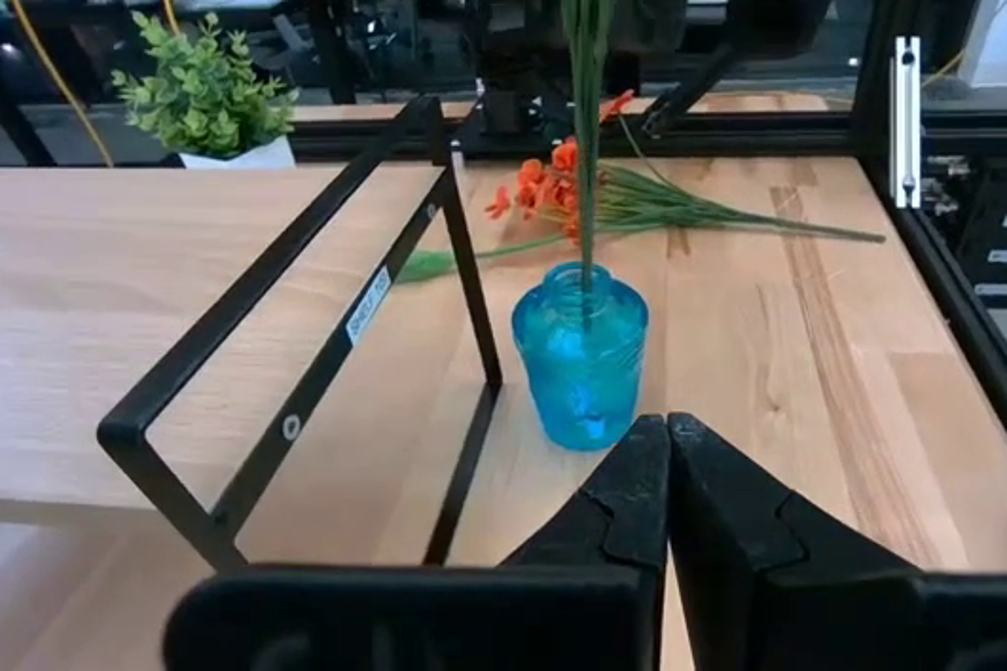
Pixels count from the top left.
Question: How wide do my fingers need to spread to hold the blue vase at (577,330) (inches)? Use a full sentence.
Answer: To grasp the blue vase at (577,330), the gripper must open about 2.6 in.

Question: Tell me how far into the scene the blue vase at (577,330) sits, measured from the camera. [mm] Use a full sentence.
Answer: The estimated depth of the blue vase at (577,330) from the camera is 303 mm.

